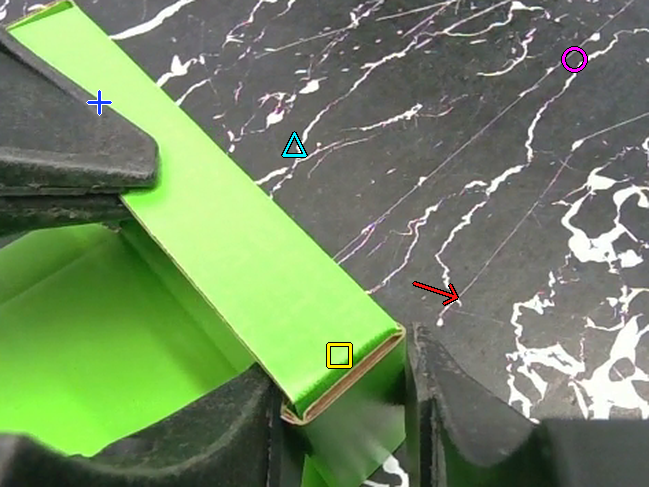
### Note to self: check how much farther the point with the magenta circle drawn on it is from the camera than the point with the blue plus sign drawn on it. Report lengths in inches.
4.6 in.

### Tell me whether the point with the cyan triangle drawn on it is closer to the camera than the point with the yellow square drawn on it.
No.

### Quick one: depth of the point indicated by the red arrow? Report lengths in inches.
7.7 in.

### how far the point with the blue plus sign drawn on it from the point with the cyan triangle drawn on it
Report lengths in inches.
4.6 in.

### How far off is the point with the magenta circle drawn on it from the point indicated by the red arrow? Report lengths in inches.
5.1 in.

